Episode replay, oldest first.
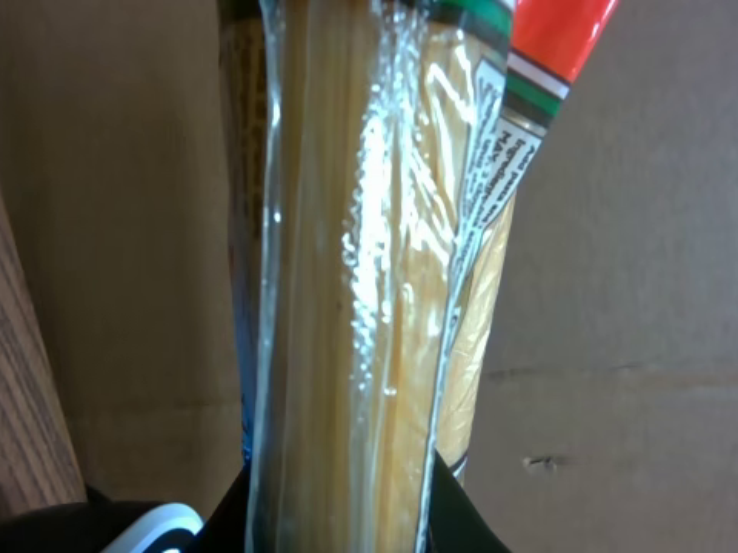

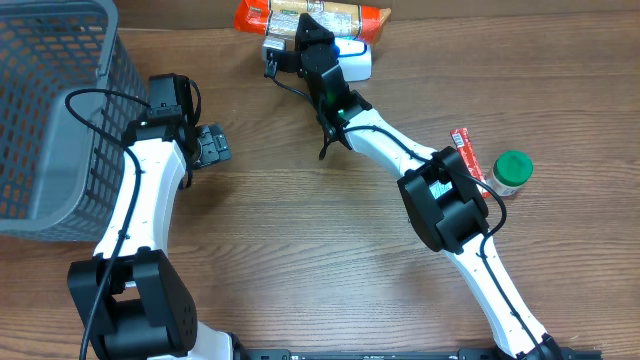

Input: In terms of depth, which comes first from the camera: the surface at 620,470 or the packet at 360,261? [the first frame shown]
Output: the packet at 360,261
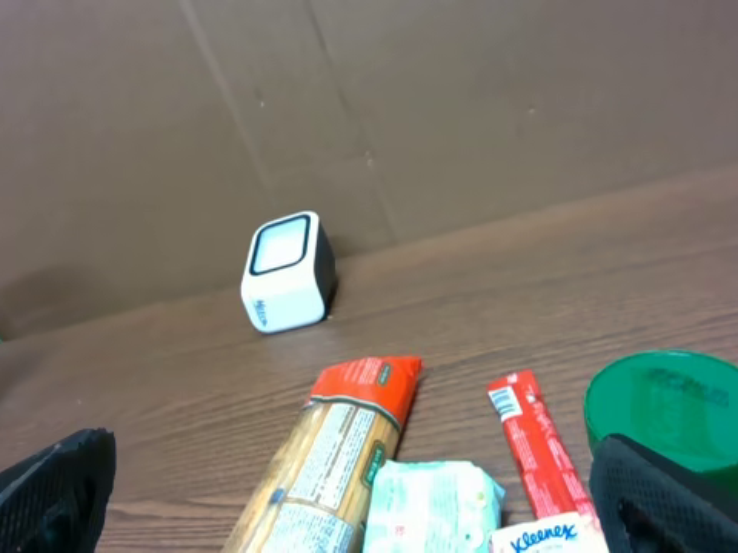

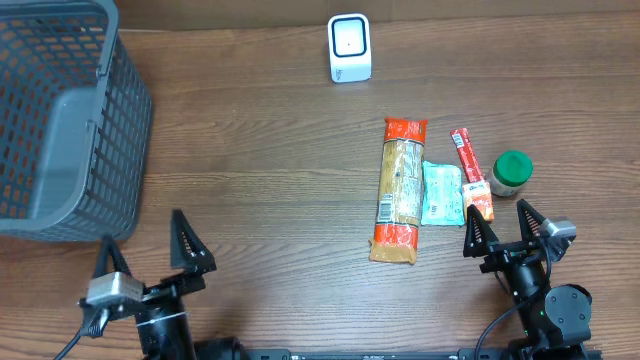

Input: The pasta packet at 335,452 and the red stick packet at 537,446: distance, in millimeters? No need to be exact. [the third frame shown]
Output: roughly 121 millimetres
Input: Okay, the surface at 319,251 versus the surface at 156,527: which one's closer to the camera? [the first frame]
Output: the surface at 319,251
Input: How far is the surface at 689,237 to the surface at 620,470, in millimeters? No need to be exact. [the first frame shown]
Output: roughly 107 millimetres
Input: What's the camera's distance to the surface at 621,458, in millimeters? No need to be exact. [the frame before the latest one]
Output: roughly 86 millimetres
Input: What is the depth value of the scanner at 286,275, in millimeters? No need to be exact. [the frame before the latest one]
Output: roughly 530 millimetres
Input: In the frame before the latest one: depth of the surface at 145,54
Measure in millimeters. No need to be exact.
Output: roughly 595 millimetres
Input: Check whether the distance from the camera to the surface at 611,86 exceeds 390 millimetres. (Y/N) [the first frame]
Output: N
